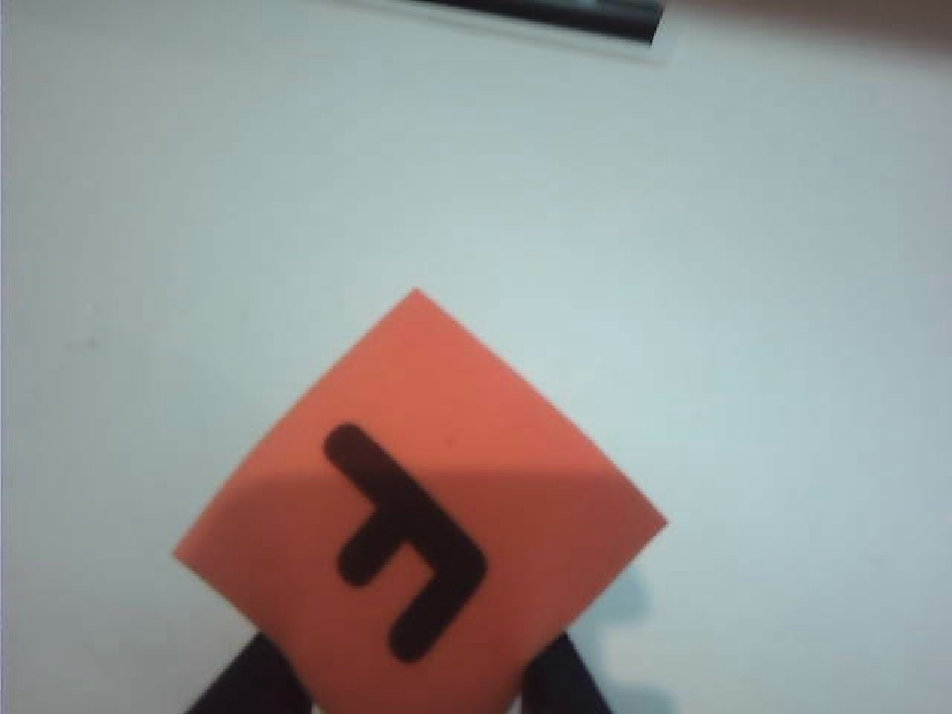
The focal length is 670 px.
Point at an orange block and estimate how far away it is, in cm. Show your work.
Position in the image: (424, 521)
Edge pixels: (297, 671), (542, 397)
Apparent span = √((542 − 297)² + (671 − 397)²) = 368 px
Real span ≈ 5.0 cm
Distance = focal length × real span / apparent span = 670 × 5.0 / 368 = 9.1 cm
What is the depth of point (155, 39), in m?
0.40
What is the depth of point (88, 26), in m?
0.41
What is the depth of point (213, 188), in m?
0.34
